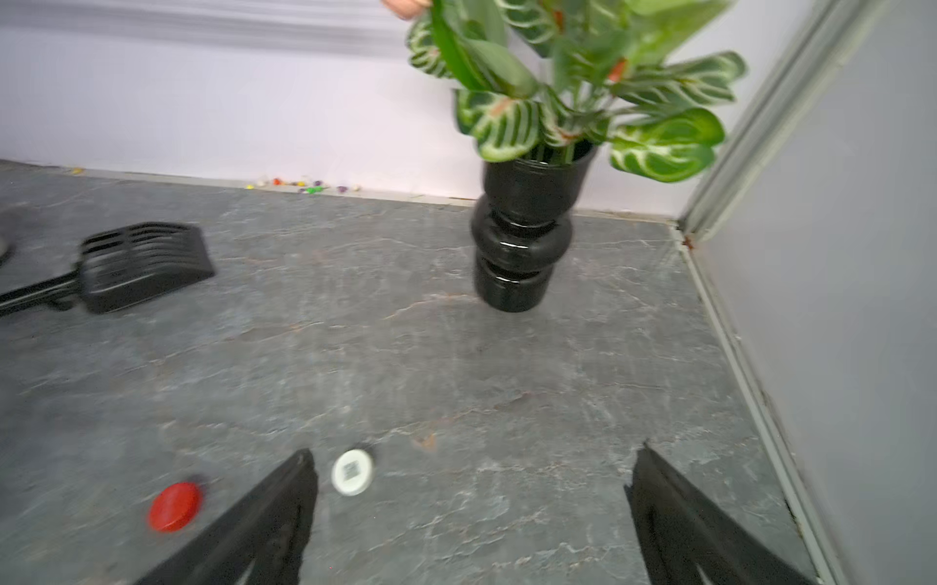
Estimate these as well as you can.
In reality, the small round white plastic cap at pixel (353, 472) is 3.5 cm wide.
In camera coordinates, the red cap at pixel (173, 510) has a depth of 24.5 cm.
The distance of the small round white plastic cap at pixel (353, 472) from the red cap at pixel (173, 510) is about 12.9 cm.
